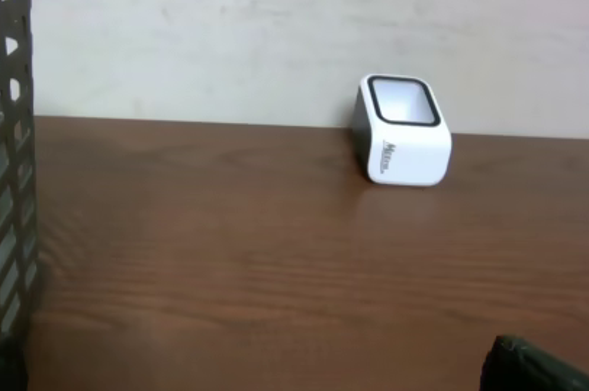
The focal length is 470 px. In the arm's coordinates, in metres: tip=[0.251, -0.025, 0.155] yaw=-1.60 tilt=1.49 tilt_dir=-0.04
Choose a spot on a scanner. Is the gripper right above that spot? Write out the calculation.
Scanner: at (405, 129)
Spot straight below the gripper: below the image
Offset right in the image ≈ 0.172 m
Offset up in the image ≈ 0.392 m
Image right, in the arm's axes = (cos(yaw), sin(yaw)) = (cos(-1.60), sin(-1.60)) = (-0.029, -1.000)
Image up, in the arm's axes = (-sin(yaw), cos(yaw)) = (1.000, -0.029)
Move = offset right × image right + offset up × image up = 0.172 × (-0.029, -1.000) + 0.392 × (1.000, -0.029) = (0.387, -0.183) m
Goal = tip + move = (0.251, -0.025) + (0.387, -0.183) = (0.638, -0.208) m
Distance to move = √(0.387² + (-0.183)²) = 0.428 m
Lined up (within 0.02 m)? 0.428 ≥ 0.02, so no
